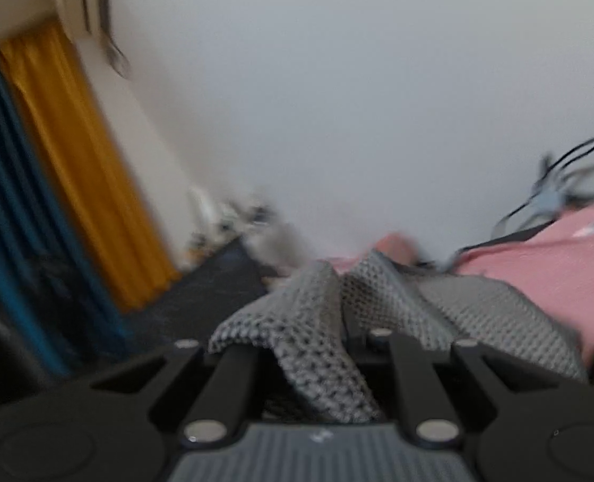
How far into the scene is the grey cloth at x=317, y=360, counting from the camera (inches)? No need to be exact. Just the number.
3
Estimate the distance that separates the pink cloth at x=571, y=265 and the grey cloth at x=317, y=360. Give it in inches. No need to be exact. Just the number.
11
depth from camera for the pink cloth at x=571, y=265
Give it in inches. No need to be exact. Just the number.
10
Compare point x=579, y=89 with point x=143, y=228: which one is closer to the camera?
point x=579, y=89
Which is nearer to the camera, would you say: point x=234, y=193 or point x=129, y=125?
point x=234, y=193
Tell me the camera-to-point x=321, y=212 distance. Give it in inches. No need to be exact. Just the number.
34
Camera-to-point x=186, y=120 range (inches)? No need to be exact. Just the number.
46
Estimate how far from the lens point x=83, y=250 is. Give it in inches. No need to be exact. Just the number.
50
